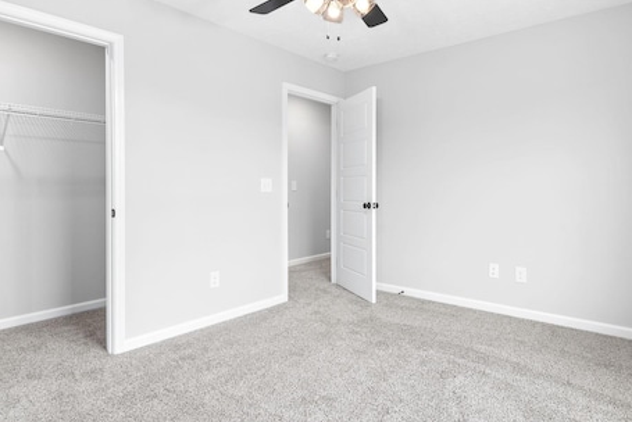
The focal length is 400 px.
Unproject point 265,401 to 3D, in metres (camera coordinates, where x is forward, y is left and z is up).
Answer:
(2.10, 0.25, -0.97)

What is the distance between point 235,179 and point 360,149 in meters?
1.28

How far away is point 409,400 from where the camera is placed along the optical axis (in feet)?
6.82

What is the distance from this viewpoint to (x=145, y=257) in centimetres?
285

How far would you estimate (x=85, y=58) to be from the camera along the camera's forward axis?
354 centimetres

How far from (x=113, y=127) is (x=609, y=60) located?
3.54m

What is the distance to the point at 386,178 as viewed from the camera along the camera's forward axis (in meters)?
4.14

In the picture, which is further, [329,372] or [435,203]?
[435,203]

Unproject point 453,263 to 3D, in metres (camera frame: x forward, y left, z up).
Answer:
(3.68, -1.29, -0.48)

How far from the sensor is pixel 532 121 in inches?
124

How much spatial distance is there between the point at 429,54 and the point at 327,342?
2783 mm

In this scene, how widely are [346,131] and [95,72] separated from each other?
2417 millimetres

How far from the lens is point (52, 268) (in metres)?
3.50

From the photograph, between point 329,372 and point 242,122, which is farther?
point 242,122

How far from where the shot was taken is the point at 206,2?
2787 millimetres

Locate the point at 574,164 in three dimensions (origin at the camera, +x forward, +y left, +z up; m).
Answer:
(2.97, -2.00, 0.36)

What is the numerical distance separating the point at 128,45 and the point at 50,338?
2166 mm

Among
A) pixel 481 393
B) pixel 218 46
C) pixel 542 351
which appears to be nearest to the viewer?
pixel 481 393

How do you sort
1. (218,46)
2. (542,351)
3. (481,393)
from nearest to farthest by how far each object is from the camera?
(481,393) → (542,351) → (218,46)

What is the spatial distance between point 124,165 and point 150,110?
436 millimetres

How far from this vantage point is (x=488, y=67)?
3362 millimetres

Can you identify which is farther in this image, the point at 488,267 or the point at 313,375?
the point at 488,267

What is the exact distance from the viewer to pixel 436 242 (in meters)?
3.79
